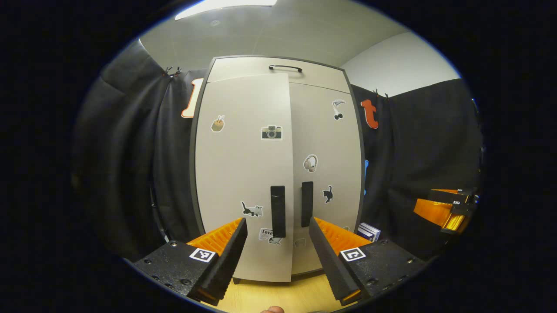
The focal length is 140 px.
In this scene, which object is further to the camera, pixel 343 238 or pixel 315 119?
pixel 315 119

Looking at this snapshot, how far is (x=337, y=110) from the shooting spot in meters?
0.39

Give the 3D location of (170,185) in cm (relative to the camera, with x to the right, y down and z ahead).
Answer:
(-57.1, 16.6, 56.7)

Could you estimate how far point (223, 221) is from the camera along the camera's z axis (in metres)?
0.26

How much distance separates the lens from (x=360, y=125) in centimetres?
39.7

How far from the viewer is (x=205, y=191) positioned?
267 mm

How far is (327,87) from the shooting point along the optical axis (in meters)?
0.40

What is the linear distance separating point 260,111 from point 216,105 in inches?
4.26

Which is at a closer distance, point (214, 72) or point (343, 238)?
point (343, 238)

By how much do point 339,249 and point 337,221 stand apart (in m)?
0.34

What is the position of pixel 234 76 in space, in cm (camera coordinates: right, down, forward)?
(-13.6, -29.6, 35.3)

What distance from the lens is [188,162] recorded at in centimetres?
60.9

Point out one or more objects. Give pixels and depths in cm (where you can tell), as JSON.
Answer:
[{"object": "small blue-and-white box", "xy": [369, 231], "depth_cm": 43.1}, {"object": "pale grey two-door cabinet", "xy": [279, 70], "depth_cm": 38.0}, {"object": "wooden table", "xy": [269, 295]}]

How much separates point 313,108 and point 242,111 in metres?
0.21

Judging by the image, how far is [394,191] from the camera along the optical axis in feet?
2.39

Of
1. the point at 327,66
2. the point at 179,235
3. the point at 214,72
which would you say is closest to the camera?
the point at 214,72

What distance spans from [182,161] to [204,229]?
1.636 feet

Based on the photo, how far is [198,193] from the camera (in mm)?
264
